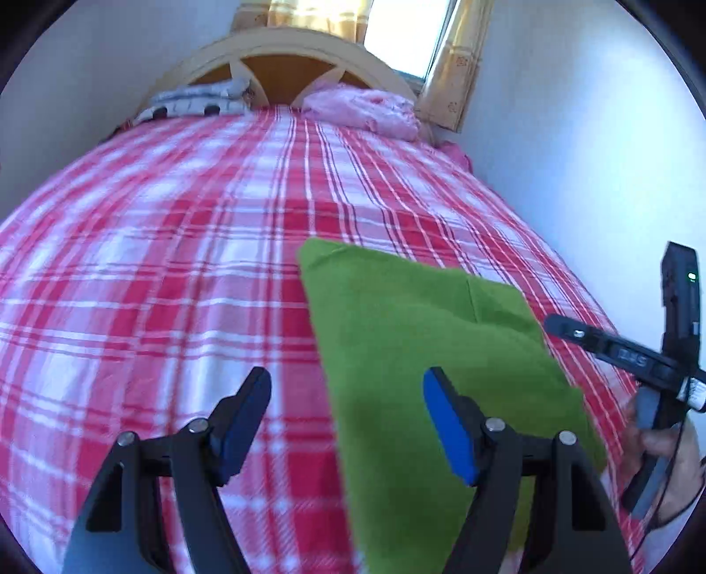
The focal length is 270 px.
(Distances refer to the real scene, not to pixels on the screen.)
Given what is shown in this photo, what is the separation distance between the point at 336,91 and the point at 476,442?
4.987 feet

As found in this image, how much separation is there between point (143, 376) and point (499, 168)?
2339mm

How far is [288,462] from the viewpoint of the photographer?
138 mm

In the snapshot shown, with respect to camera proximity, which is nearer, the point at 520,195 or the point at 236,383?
the point at 236,383

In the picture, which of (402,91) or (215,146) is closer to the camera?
(215,146)

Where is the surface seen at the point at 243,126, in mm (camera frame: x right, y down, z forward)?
(-360, -629, 769)

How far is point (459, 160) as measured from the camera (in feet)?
4.677

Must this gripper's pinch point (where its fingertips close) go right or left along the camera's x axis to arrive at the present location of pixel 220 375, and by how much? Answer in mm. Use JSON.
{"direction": "left", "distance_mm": 86}

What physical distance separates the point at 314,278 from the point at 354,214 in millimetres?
189

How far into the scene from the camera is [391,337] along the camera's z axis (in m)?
0.179

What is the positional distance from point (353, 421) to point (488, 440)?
88 millimetres

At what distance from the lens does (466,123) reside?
1.515 meters

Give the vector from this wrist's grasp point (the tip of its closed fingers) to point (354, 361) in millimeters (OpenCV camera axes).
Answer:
(7, 3, 35)

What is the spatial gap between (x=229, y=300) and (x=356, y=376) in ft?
0.435

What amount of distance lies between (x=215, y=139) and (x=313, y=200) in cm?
49.3

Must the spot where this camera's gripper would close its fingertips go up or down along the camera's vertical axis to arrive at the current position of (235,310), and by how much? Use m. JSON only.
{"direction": "up", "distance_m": 0.027}

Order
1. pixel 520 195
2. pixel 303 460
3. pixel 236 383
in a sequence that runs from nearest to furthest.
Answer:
pixel 303 460 → pixel 236 383 → pixel 520 195

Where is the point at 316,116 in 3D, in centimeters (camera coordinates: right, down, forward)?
(-12.8, -84.8, 102.0)

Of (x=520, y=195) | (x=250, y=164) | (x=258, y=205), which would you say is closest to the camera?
(x=258, y=205)

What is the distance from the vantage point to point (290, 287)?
0.808 feet

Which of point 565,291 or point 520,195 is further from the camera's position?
point 520,195

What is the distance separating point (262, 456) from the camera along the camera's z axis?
13.8cm

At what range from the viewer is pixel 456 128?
1424 mm

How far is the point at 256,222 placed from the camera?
1.034ft

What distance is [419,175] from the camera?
0.636 m

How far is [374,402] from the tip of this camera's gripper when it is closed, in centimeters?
3.3

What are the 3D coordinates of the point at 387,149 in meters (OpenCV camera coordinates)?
(0.149, -0.517, 0.808)
